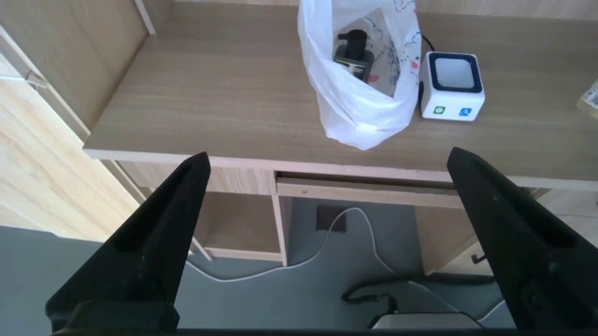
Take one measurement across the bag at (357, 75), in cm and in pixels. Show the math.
Actual size ≈ 15.0 cm
Opposite edges: (308, 75), (418, 75)
Apparent size = 418 - 308 = 110 px
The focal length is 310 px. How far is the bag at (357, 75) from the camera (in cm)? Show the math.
Distance from the camera = focal length × actual size / apparent size = 310 × 15.0 / 110 = 42.3 cm
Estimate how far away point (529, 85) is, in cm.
58.0
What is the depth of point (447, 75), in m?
0.506
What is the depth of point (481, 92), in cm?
48.9
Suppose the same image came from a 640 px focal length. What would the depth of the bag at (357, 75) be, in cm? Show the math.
Distance from the camera = focal length × actual size / apparent size = 640 × 15.0 / 110 = 87.3 cm
